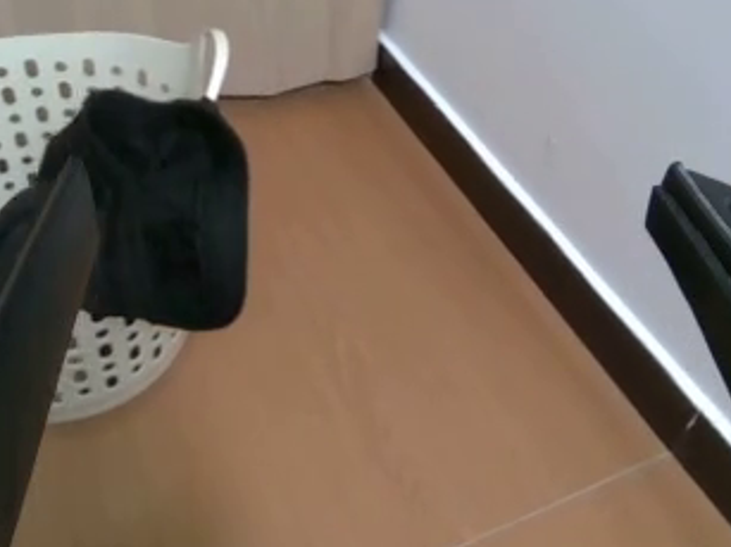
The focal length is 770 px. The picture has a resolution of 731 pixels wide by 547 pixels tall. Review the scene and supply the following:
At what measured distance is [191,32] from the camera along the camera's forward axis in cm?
117.5

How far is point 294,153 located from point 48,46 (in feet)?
1.538

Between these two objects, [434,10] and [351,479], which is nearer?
[351,479]

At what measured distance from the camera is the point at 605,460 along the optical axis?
929 millimetres

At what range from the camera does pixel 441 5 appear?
1140 millimetres

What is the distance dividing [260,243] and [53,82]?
361mm

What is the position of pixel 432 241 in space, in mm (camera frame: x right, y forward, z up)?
(97, 1147, 47)

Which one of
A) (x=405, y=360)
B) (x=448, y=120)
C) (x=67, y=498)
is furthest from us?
(x=448, y=120)

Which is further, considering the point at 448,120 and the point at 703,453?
the point at 448,120

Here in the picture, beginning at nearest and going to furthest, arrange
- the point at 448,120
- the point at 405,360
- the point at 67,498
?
1. the point at 67,498
2. the point at 405,360
3. the point at 448,120

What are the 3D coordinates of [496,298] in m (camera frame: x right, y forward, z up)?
(0.179, 1.083, -0.034)

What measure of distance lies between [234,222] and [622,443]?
55.7 centimetres

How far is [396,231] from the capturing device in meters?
1.157

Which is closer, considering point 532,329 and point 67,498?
point 67,498

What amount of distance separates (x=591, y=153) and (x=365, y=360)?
376 mm

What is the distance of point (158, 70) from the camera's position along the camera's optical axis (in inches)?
34.83

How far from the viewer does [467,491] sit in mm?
889

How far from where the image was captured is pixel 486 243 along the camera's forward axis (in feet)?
3.791

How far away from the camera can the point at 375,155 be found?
4.178 feet

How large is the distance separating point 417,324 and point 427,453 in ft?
0.618

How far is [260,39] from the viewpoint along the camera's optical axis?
1241mm

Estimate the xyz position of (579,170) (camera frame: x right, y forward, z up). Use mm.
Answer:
(264, 971, 128)

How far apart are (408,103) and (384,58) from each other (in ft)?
0.362
